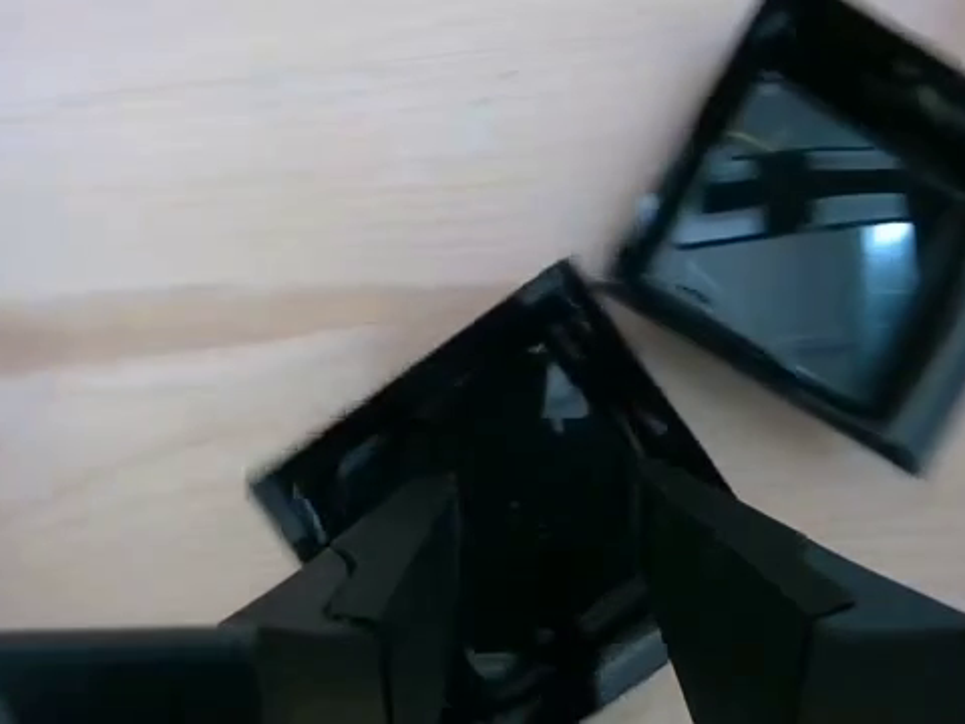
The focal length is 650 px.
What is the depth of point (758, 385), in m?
0.120
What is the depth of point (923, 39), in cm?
11.9
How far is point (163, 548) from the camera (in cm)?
12.1
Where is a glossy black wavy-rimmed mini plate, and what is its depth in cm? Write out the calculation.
Location: (851, 212)
Edge pixels: (758, 376), (944, 63)
Size in pixels = sqrt((944 - 758)**2 + (376 - 63)**2) = 364 px
Physical size ~ 6.1 cm
Distance from the camera = focal length * physical size / size in pixels = 650 * 6.1 / 364 = 10.9 cm
